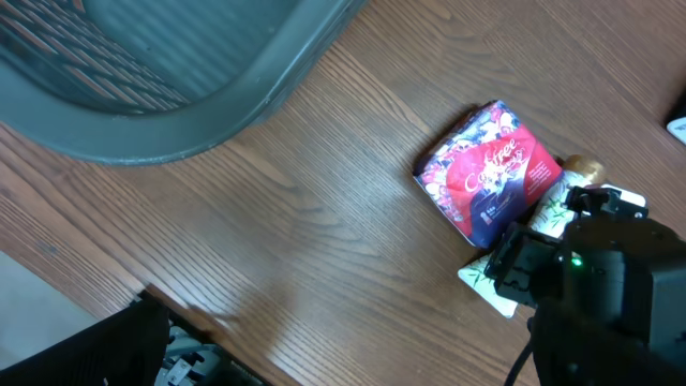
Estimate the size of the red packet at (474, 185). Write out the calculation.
Real size ≈ 13.4 cm
Opposite edges: (444, 215), (529, 132)
Size in the image = √((529 - 444)² + (215 - 132)²) = 119 px
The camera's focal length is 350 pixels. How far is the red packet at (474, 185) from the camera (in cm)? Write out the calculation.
Depth = focal length × real size / size in the image = 350 × 13.4 / 119 = 39.4 cm
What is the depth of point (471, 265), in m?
0.427
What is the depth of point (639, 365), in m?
0.061
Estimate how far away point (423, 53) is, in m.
0.423
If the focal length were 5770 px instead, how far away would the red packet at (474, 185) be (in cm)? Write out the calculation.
Depth = focal length × real size / size in the image = 5770 × 13.4 / 119 = 649.7 cm
